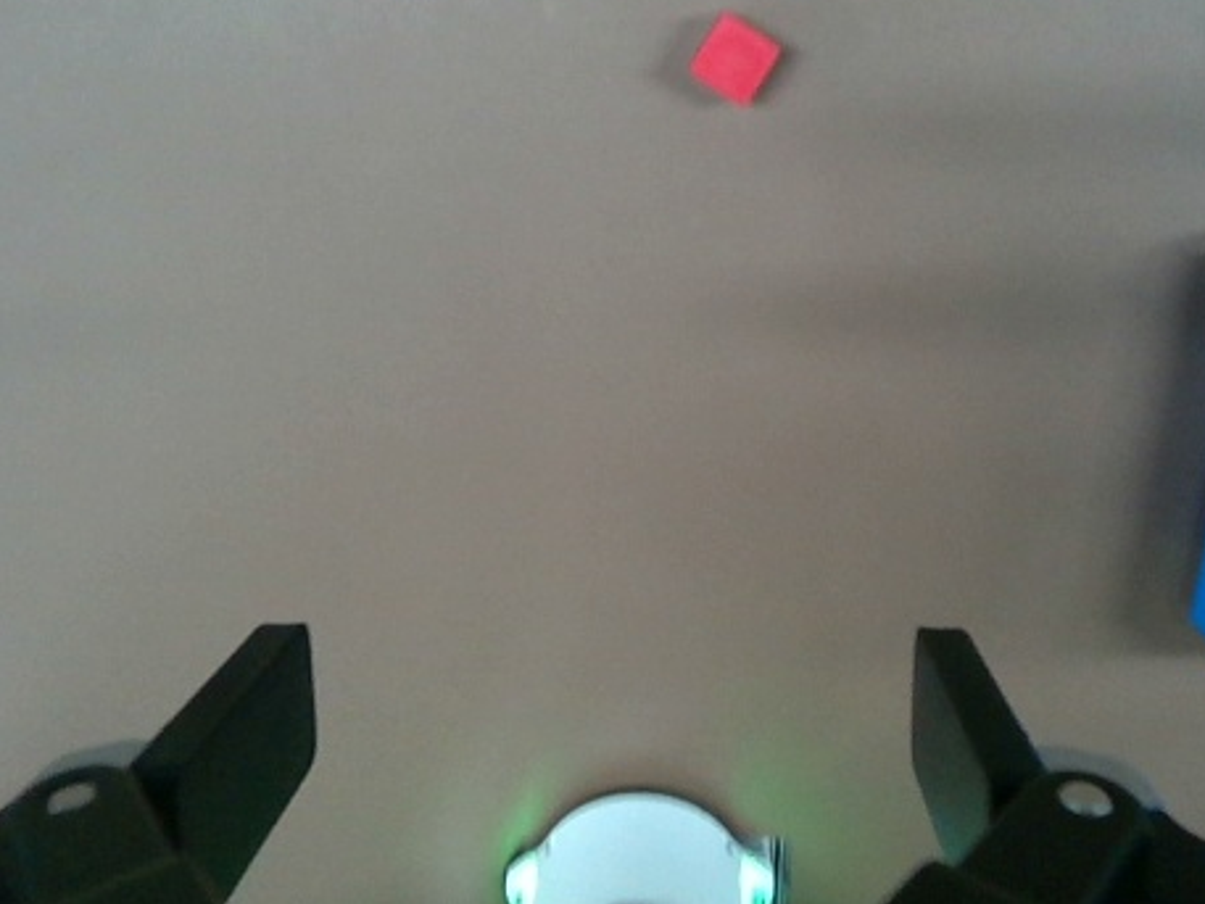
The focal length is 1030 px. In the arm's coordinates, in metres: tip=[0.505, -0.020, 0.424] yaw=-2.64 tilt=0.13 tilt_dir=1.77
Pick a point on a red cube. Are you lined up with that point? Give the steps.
Red cube: at (736, 54)
Going straight down, the gripper lands at: (689, 257)
Gap right in the image ≈ 0.028 m
Gap up in the image ≈ 0.112 m
Image right, in the arm's axes = (cos(yaw), sin(yaw)) = (cos(-2.64), sin(-2.64)) = (-0.877, -0.481)
Image up, in the arm's axes = (-sin(yaw), cos(yaw)) = (0.481, -0.877)
Move = gap right × image right + gap up × image up = 0.028 × (-0.877, -0.481) + 0.112 × (0.481, -0.877) = (0.029, -0.112) m
Target = tip + move = (0.505, -0.020) + (0.029, -0.112) = (0.534, -0.132) m
Distance to move = √(0.029² + (-0.112)²) = 0.116 m
Lined up (within 0.02 m)? 0.116 ≥ 0.02, so no
